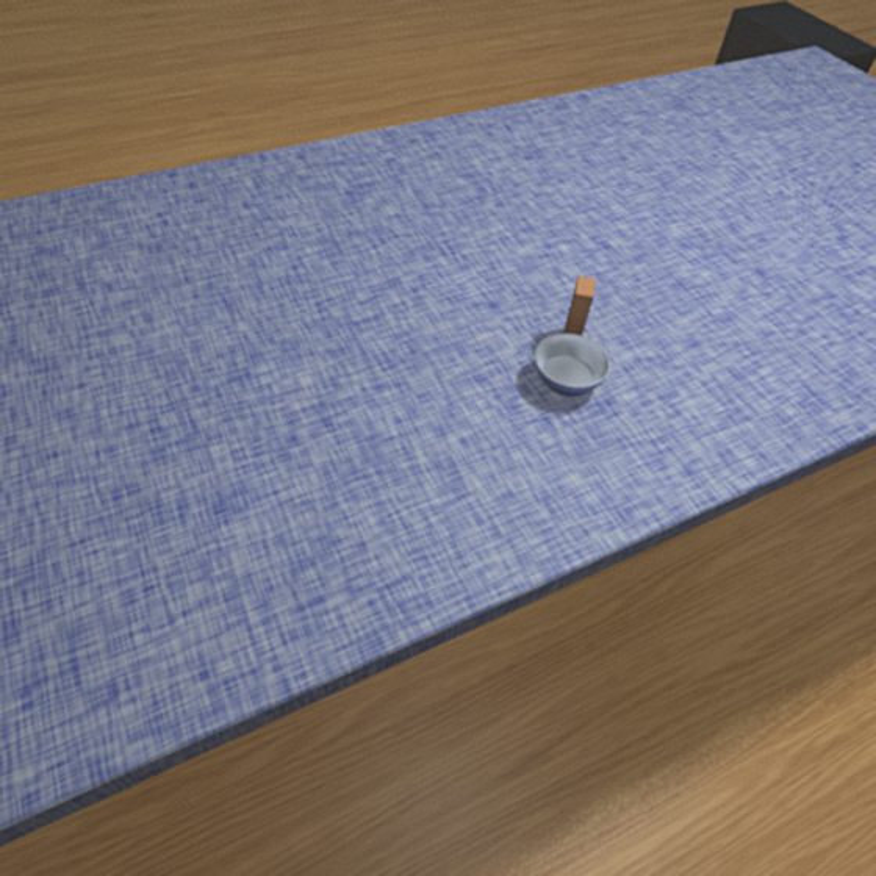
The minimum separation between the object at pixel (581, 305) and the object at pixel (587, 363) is 10 mm.
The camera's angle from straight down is 39°.
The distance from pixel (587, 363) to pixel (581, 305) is 54 mm.
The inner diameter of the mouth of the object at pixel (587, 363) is 64 mm.
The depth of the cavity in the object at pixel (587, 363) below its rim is 20 mm.
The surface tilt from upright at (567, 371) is 90°.
